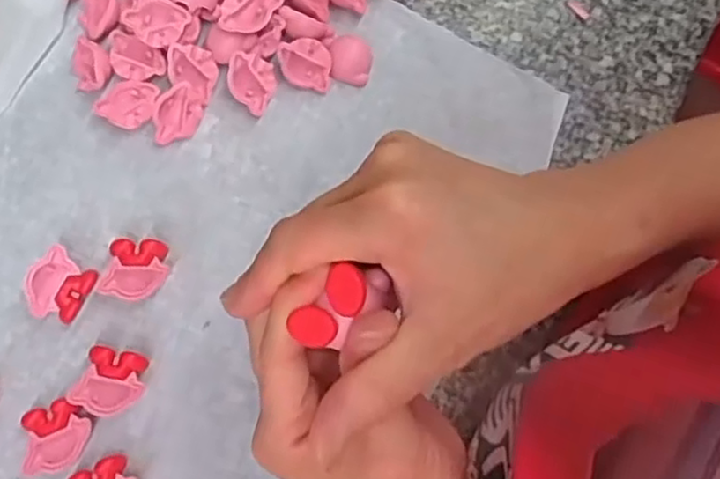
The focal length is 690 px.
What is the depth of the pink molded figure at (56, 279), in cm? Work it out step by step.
Edge pixels: (74, 261), (34, 316)
True span ≈ 3.8 cm
Span in the image = sqrt((74 - 34)^2 + (316 - 261)^2) = 68 px
Distance from the camera = focal length * true span / span in the image = 690 * 3.8 / 68 = 38.6 cm
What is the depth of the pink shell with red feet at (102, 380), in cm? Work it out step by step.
Edge pixels: (130, 350), (93, 415)
True span ≈ 4.0 cm
Span in the image = sqrt((130 - 93)^2 + (415 - 350)^2) = 75 px
Distance from the camera = focal length * true span / span in the image = 690 * 4.0 / 75 = 36.8 cm
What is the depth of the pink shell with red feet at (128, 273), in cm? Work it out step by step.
Edge pixels: (104, 273), (170, 272)
True span ≈ 3.7 cm
Span in the image = sqrt((170 - 104)^2 + (273 - 272)^2) = 66 px
Distance from the camera = focal length * true span / span in the image = 690 * 3.7 / 66 = 38.7 cm
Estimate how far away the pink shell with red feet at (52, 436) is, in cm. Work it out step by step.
Edge pixels: (57, 399), (57, 472)
True span ≈ 3.8 cm
Span in the image = 472 - 399 = 73 px
Distance from the camera = focal length * true span / span in the image = 690 * 3.8 / 73 = 35.9 cm
